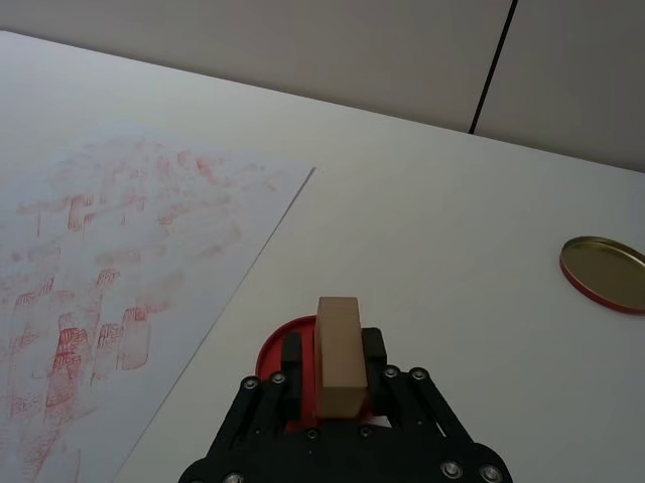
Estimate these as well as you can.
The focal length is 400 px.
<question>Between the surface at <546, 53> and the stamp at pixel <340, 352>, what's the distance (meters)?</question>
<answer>0.318m</answer>
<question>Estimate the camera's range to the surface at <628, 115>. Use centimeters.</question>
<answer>33.7cm</answer>
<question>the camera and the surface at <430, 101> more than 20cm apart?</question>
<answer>yes</answer>
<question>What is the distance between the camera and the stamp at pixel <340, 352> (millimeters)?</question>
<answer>164mm</answer>
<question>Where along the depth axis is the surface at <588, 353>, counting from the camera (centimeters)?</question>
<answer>22.6cm</answer>
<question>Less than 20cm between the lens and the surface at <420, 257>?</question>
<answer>no</answer>
